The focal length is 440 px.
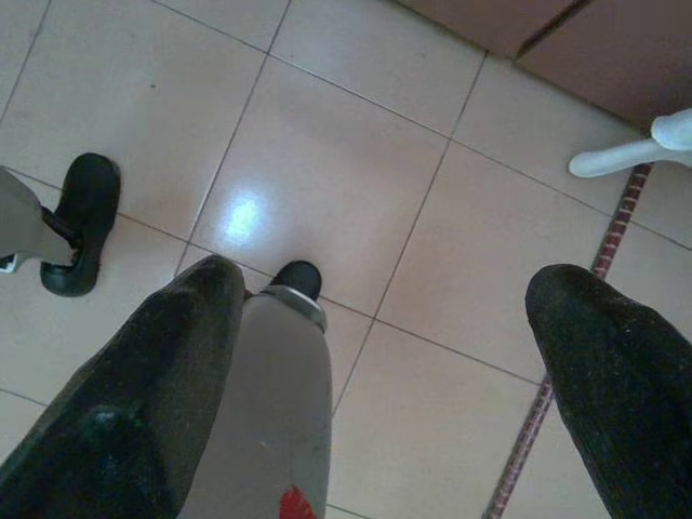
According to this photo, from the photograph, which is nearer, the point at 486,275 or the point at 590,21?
the point at 590,21

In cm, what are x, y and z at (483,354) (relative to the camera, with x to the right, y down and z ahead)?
(21.8, 15.8, 68.4)

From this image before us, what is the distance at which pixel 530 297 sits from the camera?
0.100 metres

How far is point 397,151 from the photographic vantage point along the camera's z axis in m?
0.644

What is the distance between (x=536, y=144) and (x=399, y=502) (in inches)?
23.64

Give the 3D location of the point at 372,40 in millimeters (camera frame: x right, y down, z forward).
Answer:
(40, -306, 628)

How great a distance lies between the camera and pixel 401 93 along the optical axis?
63.8 cm

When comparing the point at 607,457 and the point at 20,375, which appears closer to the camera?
the point at 607,457

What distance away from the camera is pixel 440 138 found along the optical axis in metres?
0.649

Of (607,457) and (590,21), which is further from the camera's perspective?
(590,21)

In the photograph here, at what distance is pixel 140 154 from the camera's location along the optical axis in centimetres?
61.3

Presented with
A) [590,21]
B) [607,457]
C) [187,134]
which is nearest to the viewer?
[607,457]

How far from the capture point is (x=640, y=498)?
2.50 inches

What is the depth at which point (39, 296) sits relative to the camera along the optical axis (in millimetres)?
622

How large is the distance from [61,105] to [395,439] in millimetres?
687

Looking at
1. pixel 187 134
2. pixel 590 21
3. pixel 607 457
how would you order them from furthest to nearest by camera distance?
pixel 187 134
pixel 590 21
pixel 607 457

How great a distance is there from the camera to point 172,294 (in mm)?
75

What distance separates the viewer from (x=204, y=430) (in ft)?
0.255

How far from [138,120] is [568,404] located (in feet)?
2.157

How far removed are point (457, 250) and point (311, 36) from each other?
14.87 inches

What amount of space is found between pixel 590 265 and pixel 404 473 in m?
0.440

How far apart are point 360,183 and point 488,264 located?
0.765 ft

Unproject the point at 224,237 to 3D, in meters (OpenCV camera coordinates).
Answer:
(-0.174, -0.023, 0.633)
